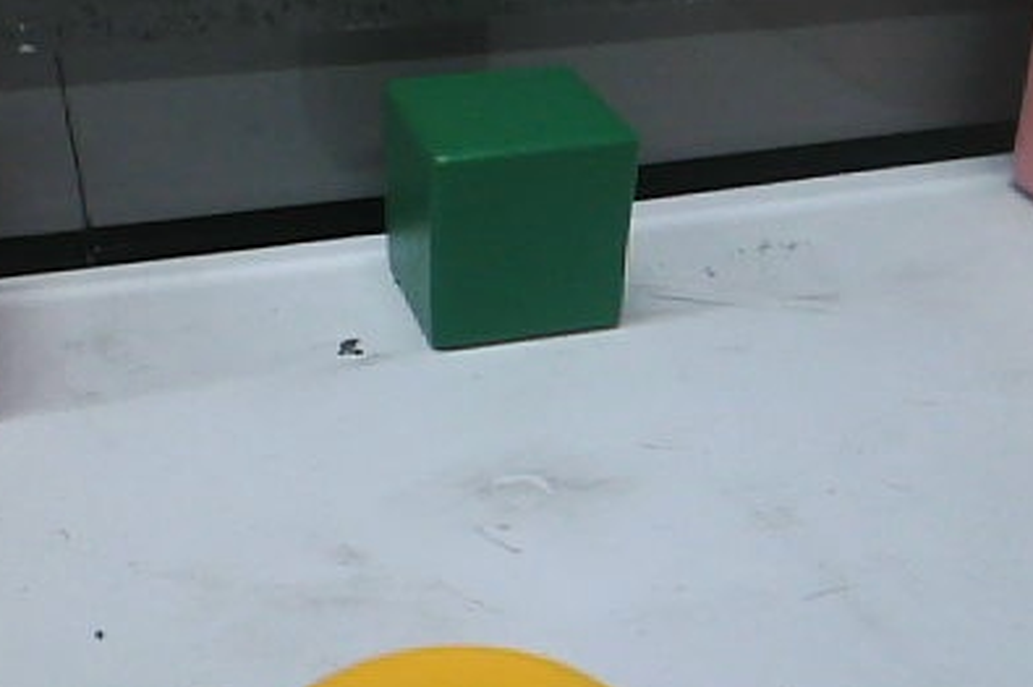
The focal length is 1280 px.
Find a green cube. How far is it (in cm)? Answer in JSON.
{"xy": [511, 163], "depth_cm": 28.2}
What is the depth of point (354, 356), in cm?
30.5
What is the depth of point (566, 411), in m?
0.289
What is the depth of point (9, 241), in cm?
34.1
